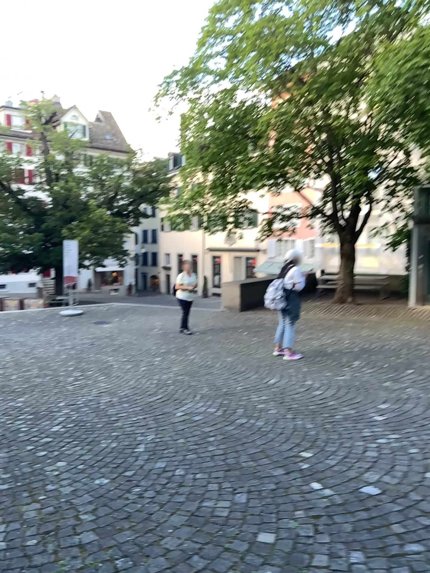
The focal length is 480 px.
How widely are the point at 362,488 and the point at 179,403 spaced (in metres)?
2.24

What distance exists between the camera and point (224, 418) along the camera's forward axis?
4.08 m

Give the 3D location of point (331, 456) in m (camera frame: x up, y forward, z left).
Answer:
(-1.16, 3.15, -0.77)

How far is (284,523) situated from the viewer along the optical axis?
238 cm

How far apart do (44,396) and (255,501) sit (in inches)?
121

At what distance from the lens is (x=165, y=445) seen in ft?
11.5

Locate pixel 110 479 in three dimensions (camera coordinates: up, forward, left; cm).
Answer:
(-124, 298, 65)

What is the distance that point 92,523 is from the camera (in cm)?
247

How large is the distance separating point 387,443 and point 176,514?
1615 millimetres

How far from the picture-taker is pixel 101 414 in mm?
4332

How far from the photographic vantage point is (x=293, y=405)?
435 centimetres

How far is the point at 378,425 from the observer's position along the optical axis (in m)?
3.68

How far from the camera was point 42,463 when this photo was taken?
3287mm

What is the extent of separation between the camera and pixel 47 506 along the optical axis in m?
2.69

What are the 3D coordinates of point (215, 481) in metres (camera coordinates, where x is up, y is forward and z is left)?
(-1.21, 2.88, -0.01)
